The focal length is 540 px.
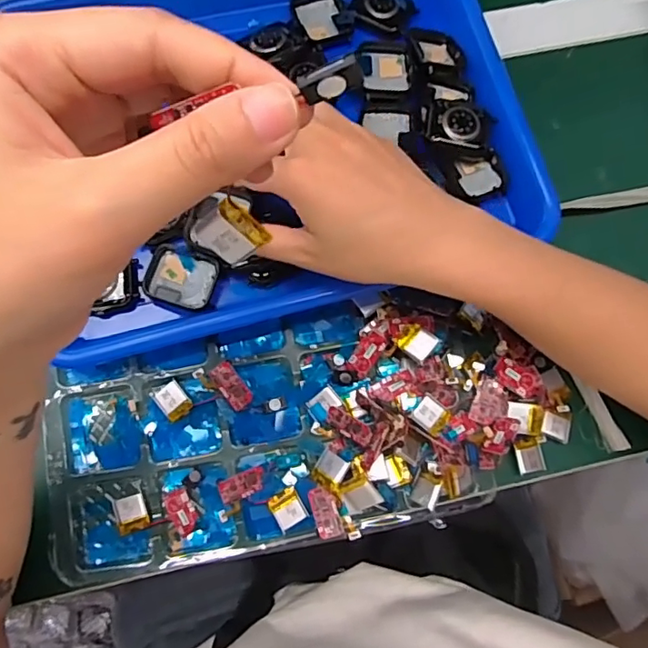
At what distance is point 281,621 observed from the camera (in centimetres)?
34.7

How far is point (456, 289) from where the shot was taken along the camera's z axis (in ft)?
0.917

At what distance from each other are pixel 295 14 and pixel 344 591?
398 millimetres

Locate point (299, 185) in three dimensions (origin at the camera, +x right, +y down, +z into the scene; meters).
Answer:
(-0.013, -0.069, 0.274)

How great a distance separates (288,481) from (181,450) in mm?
68

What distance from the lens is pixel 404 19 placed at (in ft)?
1.265

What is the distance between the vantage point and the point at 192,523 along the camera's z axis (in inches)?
12.49

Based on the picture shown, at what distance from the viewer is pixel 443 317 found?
339 millimetres

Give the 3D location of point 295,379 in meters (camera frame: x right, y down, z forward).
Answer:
(-0.019, 0.035, 0.338)

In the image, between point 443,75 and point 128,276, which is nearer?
point 128,276

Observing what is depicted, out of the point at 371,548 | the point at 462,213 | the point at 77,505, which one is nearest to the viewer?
the point at 462,213

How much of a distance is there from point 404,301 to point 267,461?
0.432 ft

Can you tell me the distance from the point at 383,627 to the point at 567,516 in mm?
439

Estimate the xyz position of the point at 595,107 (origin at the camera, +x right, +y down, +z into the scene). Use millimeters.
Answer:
(217, -173, 456)

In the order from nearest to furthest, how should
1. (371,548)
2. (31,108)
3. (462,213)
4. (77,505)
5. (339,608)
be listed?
(31,108), (462,213), (77,505), (339,608), (371,548)

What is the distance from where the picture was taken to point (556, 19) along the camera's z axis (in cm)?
41.8

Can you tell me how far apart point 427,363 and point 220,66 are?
23.1 centimetres

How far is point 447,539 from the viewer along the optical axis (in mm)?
433

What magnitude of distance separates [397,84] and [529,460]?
25.4cm

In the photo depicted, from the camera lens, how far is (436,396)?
340 mm

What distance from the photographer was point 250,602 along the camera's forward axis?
467 mm

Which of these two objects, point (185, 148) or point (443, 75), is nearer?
point (185, 148)

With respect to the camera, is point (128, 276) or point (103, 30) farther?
point (128, 276)
